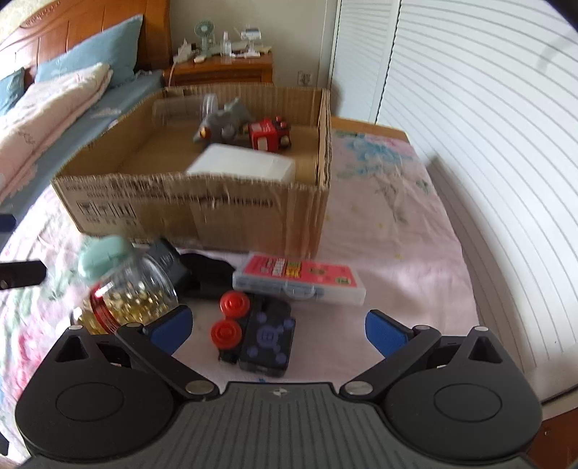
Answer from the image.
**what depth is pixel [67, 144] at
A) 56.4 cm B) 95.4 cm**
A)

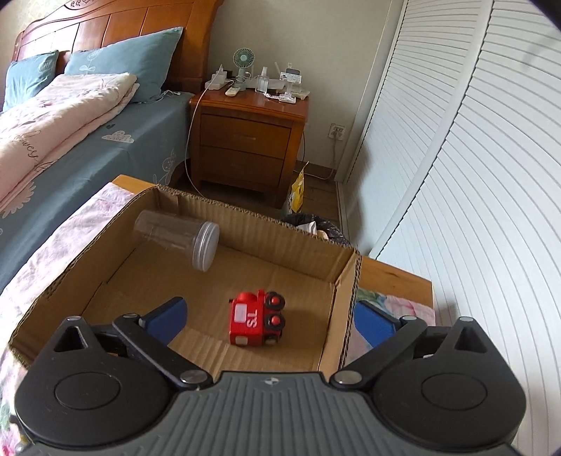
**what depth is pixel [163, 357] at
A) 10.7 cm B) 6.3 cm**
B)

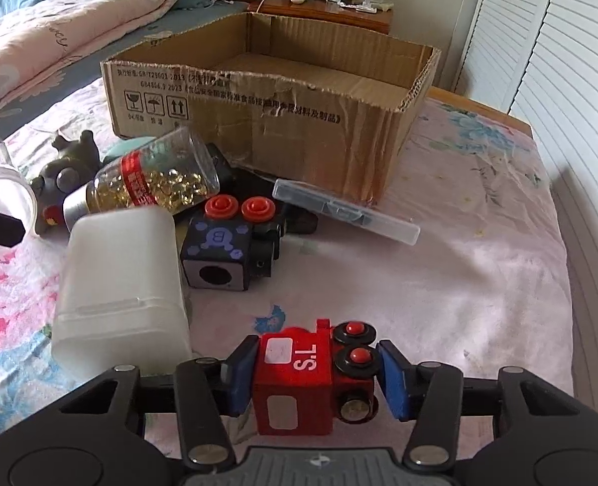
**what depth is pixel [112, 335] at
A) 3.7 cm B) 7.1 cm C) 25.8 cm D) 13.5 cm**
D)

